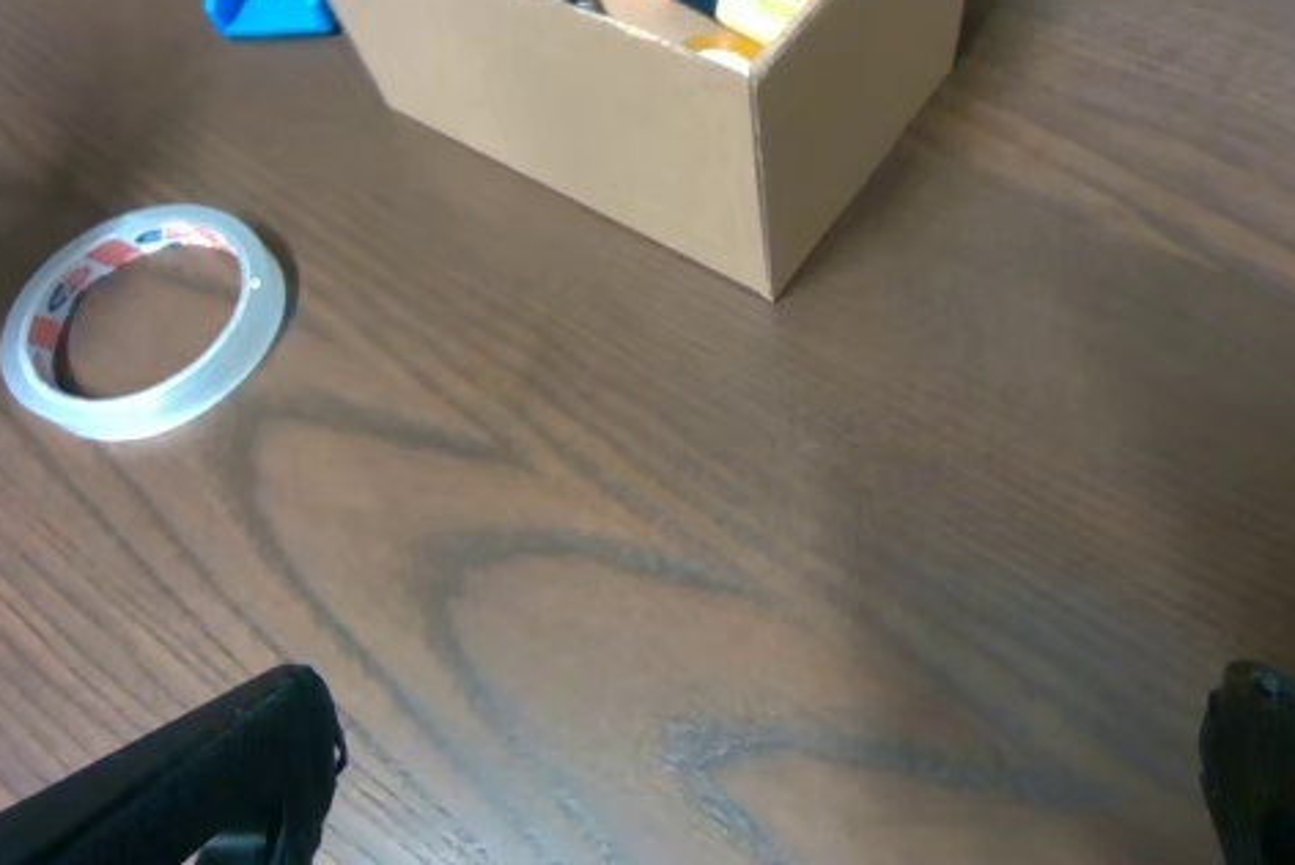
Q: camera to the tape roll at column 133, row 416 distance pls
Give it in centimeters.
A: 29.8 cm
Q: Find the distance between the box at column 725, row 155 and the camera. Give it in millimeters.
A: 256 mm
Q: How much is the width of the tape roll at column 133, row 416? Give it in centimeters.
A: 9.1 cm
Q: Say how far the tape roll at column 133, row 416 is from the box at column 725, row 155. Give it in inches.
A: 8.6 in
